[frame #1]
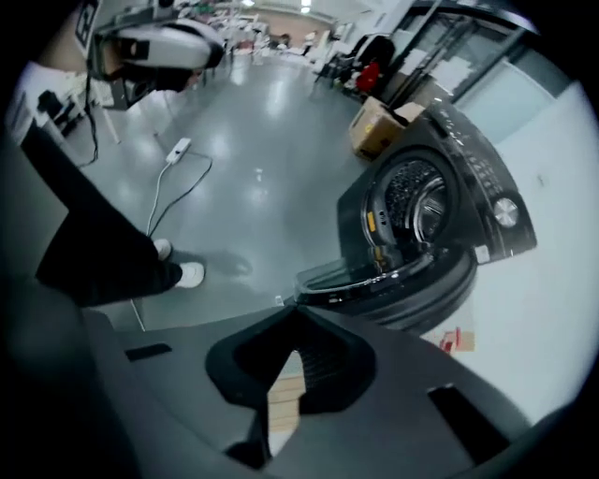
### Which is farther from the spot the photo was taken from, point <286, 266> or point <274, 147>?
point <274, 147>

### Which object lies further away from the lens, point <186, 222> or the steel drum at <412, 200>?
steel drum at <412, 200>

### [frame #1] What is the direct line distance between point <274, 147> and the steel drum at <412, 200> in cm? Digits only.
110.4

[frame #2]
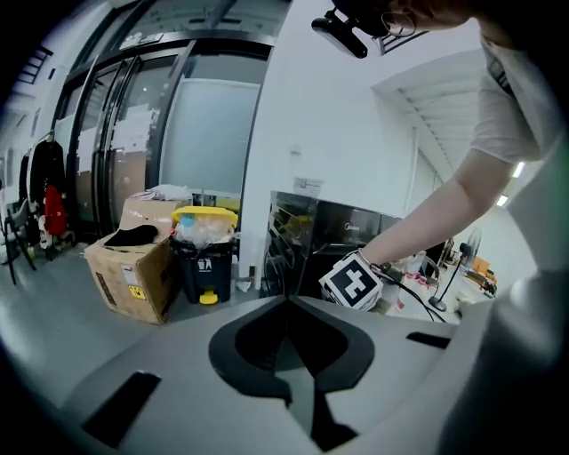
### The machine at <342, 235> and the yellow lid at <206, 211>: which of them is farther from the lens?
yellow lid

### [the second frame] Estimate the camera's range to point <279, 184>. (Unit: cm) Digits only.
112.9

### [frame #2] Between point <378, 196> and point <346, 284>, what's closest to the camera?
point <346, 284>

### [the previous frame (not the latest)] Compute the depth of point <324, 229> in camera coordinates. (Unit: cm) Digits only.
91.4

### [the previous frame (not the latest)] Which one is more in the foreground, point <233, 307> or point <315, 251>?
point <233, 307>

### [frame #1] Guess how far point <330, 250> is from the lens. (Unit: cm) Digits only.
87.7

